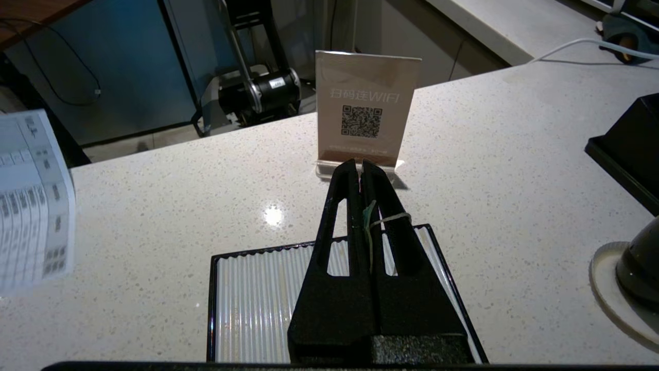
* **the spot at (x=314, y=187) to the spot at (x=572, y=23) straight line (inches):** 27.3
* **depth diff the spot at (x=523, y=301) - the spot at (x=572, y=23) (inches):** -14.5
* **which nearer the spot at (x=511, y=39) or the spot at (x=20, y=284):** spot at (x=20, y=284)
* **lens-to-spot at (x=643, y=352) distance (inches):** 12.1
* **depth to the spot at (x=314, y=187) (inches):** 16.5
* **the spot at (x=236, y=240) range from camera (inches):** 14.6
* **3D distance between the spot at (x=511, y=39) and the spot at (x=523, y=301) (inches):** 21.6
